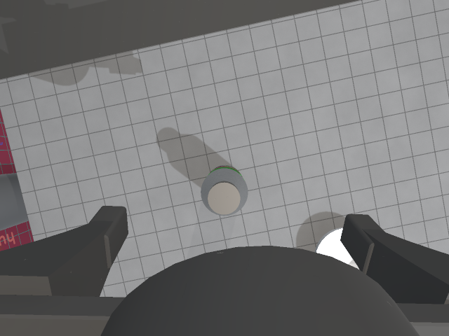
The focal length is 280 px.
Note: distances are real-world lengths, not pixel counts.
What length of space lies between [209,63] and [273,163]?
0.160 m

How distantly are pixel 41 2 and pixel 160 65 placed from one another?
4.198ft

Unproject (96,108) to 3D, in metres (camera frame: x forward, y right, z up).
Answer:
(0.384, -0.174, 0.081)

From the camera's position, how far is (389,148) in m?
0.384

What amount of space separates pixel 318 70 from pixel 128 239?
13.65 inches

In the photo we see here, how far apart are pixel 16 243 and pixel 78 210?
198 millimetres

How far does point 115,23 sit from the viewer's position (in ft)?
4.114

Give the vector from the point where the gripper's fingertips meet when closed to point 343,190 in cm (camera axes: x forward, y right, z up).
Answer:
(27.4, 15.8, -0.7)

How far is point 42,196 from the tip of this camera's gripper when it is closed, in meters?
0.378

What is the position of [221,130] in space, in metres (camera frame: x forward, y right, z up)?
(0.384, -0.004, 0.051)

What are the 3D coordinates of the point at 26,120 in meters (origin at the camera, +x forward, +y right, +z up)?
(0.386, -0.269, 0.064)

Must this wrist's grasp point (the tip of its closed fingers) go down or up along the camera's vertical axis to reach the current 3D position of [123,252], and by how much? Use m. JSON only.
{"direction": "down", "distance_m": 0.096}

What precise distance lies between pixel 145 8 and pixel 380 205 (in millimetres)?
1276

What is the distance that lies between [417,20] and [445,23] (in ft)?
0.119

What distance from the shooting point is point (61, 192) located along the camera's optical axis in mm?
391

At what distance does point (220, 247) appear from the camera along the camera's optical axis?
1.292 feet

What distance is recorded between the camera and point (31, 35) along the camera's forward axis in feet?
4.134

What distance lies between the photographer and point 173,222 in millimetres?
392

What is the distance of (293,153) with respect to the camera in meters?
0.385

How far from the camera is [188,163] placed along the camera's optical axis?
387 mm

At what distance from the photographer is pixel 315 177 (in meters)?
0.387

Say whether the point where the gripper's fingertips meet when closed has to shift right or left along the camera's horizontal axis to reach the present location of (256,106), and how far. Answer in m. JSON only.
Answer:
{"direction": "right", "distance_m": 0.038}
